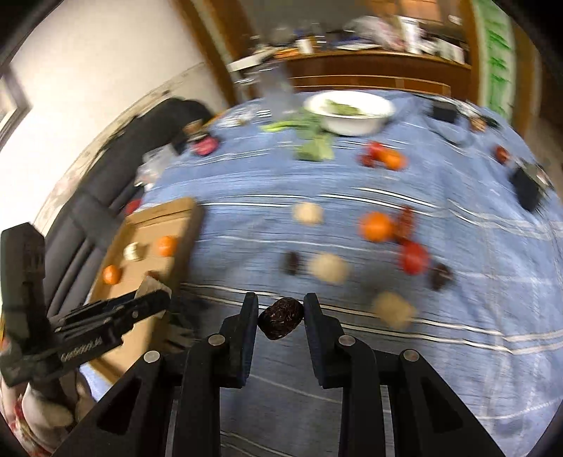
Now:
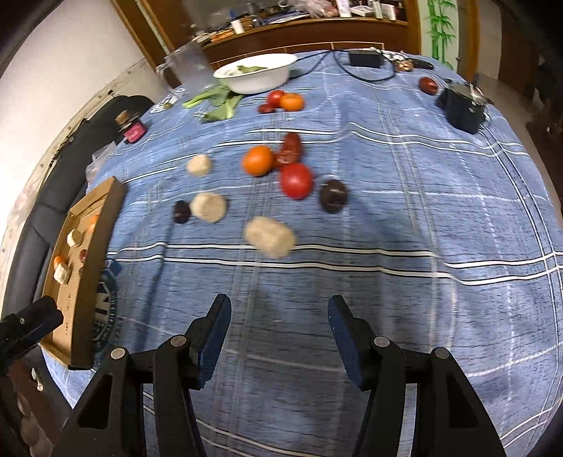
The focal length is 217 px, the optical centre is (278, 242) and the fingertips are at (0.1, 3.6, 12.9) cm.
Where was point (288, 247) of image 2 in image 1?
[404, 319]
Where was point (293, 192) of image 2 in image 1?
[412, 270]
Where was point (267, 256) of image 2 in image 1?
[385, 325]
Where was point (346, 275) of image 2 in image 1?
[442, 345]
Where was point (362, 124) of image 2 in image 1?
[456, 201]
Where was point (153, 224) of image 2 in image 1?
[253, 267]
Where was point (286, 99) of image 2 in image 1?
[387, 155]
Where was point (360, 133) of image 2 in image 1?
[455, 211]
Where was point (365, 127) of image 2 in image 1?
[458, 204]
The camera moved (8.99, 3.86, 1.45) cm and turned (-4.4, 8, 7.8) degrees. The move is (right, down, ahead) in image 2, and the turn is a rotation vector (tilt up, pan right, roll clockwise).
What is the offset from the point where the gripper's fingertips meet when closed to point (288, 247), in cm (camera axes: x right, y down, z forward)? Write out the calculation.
Same point in image 1: (404, 319)
Lens distortion: too large to triangulate
Depth by eye ~ 16.1 cm
Right of the camera = (x - centre x) * depth / focal length = (288 - 278) * 16.1 / 217 = 0.7 cm
Down from the camera = (y - centre y) * depth / focal length = (247 - 242) * 16.1 / 217 = 0.4 cm
From the fingertips = (right, down, depth) - fingertips = (0.7, 0.4, 16.1) - (0.1, 3.6, 12.9) = (0.6, -3.2, 3.2) cm
If I closed now, would that point be between the fingertips? no
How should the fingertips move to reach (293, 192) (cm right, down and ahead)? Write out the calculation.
Same point in image 1: (412, 270)
Lens distortion: too large to triangulate
Depth by eye ~ 17.8 cm
Right of the camera = (x - centre x) * depth / focal length = (293 - 278) * 17.8 / 217 = 1.2 cm
Down from the camera = (y - centre y) * depth / focal length = (192 - 242) * 17.8 / 217 = -4.1 cm
From the fingertips = (right, down, depth) - fingertips = (1.2, -4.1, 17.8) - (0.1, 3.6, 12.9) = (1.1, -7.7, 4.9) cm
If I closed now, would that point be between the fingertips? no
